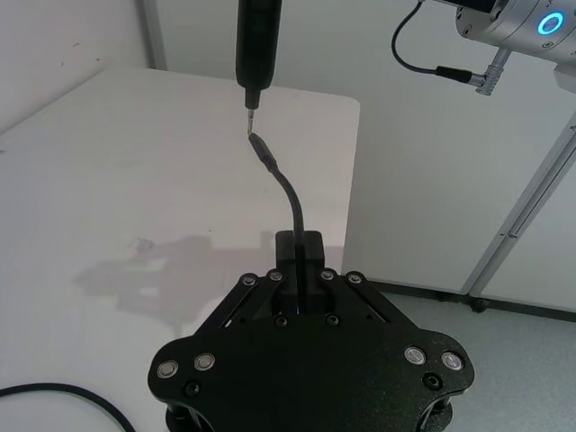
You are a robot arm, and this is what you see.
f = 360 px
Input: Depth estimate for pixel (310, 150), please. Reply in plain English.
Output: That's 52cm.
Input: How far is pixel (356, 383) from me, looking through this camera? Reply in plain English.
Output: Pixel (356, 383) sits about 9cm away.
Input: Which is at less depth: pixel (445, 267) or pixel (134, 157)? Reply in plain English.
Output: That would be pixel (134, 157).
